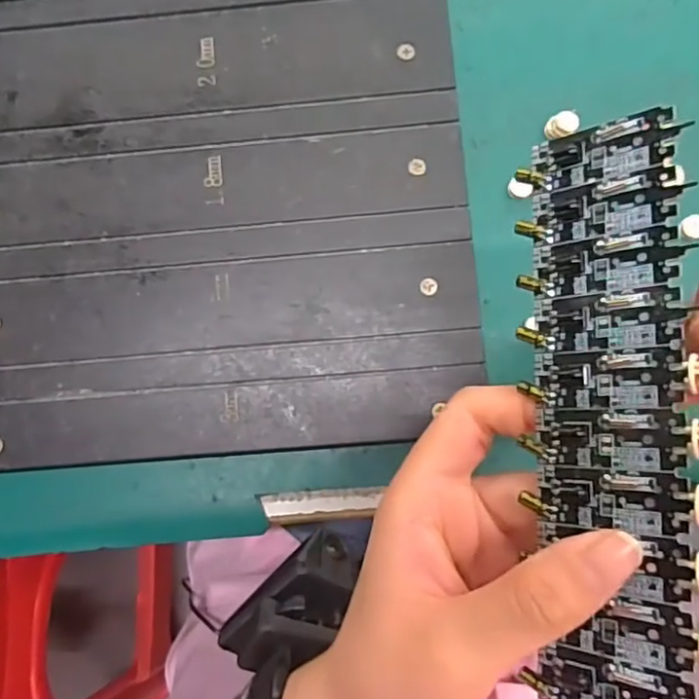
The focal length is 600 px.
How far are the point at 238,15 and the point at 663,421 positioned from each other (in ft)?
0.789

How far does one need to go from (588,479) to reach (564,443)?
11 millimetres

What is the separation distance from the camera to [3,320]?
250 mm

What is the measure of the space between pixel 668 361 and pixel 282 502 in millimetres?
163

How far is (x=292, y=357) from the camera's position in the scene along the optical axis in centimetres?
25.0

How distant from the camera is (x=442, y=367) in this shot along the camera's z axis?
0.252 metres

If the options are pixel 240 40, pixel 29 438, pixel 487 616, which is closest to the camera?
pixel 487 616

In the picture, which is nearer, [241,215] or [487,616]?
[487,616]

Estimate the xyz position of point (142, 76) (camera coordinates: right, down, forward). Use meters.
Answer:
(-0.093, -0.121, 0.265)

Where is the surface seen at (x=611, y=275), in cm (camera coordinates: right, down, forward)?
(7.0, -1.9, 16.6)

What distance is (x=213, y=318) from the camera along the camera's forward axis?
252mm

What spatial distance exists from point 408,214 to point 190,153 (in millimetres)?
99

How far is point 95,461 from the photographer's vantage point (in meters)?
0.243

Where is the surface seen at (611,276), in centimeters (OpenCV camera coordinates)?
(7.0, -1.9, 16.6)

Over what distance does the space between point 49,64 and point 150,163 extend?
6.7cm

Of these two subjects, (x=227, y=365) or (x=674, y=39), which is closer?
(x=227, y=365)

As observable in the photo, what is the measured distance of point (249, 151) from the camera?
0.262 metres

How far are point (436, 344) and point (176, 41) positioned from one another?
0.580 ft

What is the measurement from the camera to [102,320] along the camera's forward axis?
25.1 cm

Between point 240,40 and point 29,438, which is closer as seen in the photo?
point 29,438

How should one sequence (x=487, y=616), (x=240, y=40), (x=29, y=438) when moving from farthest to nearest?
(x=240, y=40)
(x=29, y=438)
(x=487, y=616)

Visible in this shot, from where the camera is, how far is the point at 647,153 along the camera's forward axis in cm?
16.5

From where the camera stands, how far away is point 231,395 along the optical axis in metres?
0.248
